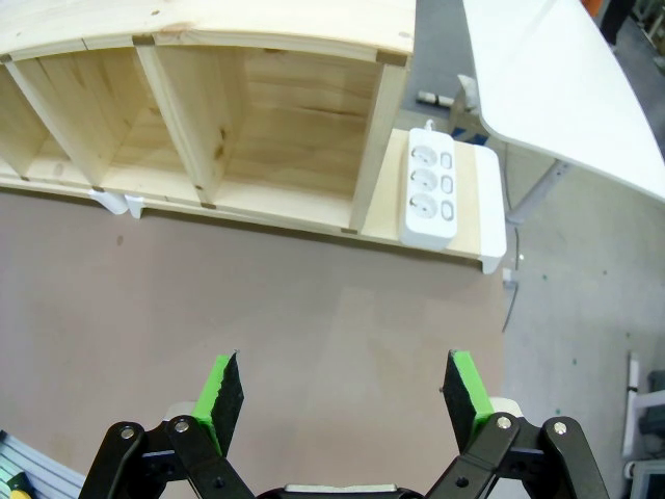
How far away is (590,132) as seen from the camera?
0.713m

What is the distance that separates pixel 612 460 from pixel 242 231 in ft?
6.106

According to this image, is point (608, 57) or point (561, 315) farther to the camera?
point (561, 315)

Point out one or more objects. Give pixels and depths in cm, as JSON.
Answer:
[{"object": "white power strip", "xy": [431, 186], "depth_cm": 48.1}, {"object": "white table", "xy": [550, 94], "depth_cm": 74.8}]

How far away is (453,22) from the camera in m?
2.273

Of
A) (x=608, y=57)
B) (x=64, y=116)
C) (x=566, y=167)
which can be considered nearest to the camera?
(x=64, y=116)

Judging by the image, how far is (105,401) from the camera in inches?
16.75

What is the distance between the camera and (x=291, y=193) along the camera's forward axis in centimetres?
48.7

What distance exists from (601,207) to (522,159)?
56.0 centimetres

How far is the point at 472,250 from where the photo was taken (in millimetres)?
494

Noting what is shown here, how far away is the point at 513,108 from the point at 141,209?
74.5cm

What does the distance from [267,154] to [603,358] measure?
174.6 centimetres

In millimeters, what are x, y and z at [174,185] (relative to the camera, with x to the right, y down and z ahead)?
(-218, -99, 481)

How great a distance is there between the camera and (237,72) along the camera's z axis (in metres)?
0.445

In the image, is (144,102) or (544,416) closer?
(144,102)

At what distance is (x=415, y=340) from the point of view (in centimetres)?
49.3

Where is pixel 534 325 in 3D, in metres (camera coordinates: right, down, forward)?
(0.871, 0.294, 1.455)

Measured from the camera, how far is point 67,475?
1.234ft
